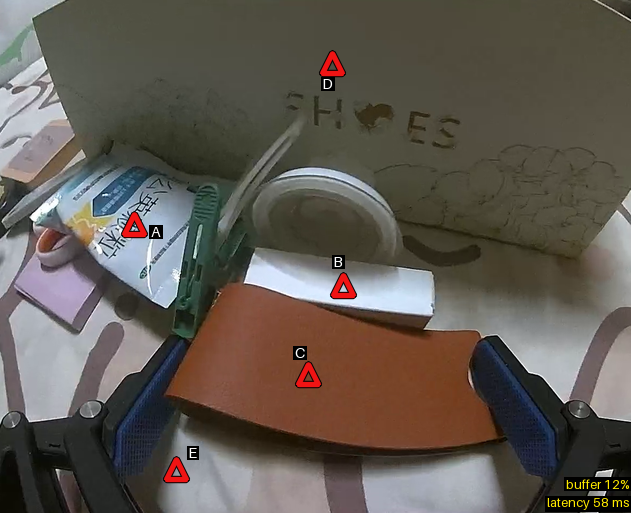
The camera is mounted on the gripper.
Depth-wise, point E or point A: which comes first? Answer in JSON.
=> {"estimate": "point E"}
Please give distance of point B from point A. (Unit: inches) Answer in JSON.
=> {"estimate_in": 3.3}
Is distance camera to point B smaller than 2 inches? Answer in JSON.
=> {"estimate": false}
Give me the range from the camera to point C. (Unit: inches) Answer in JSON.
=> {"estimate_in": 3.5}
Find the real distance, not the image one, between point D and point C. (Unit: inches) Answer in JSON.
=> {"estimate_in": 3.8}
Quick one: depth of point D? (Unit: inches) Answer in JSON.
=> {"estimate_in": 3.8}
